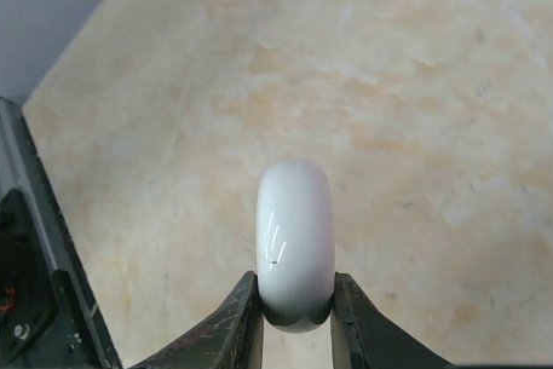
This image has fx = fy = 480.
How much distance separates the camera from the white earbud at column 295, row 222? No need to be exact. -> 0.12 m
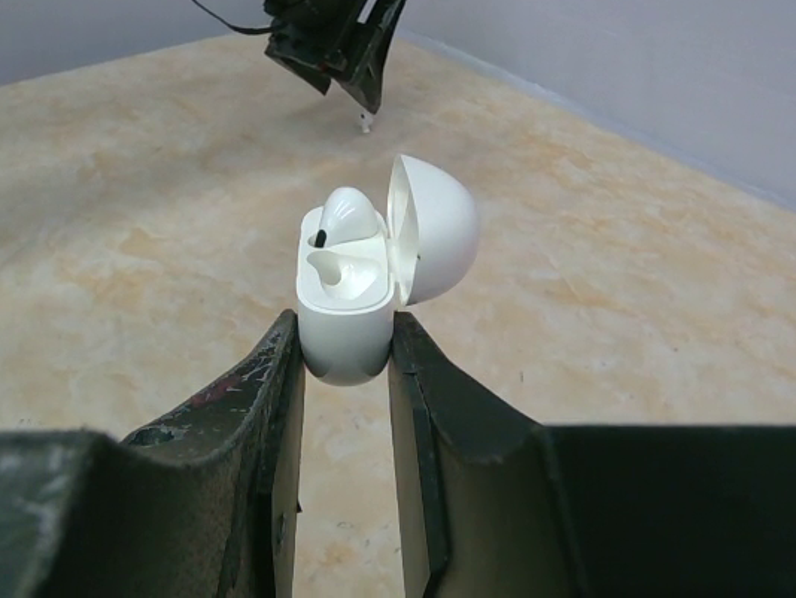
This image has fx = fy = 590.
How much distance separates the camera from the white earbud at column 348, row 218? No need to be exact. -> 0.14 m
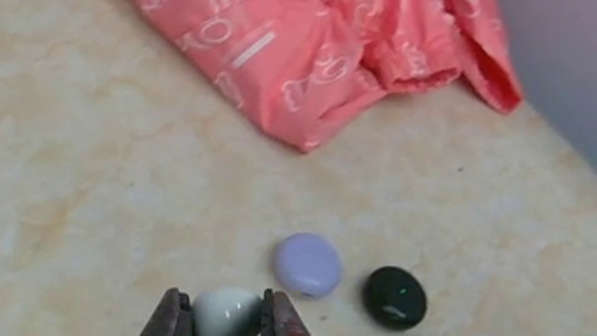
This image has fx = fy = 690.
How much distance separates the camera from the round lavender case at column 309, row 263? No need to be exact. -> 0.48 m
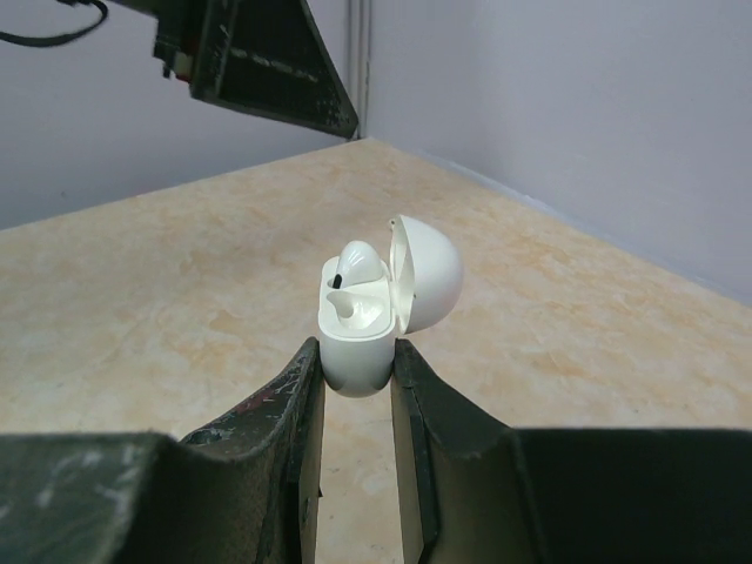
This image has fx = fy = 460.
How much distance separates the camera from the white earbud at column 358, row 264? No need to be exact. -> 0.14 m
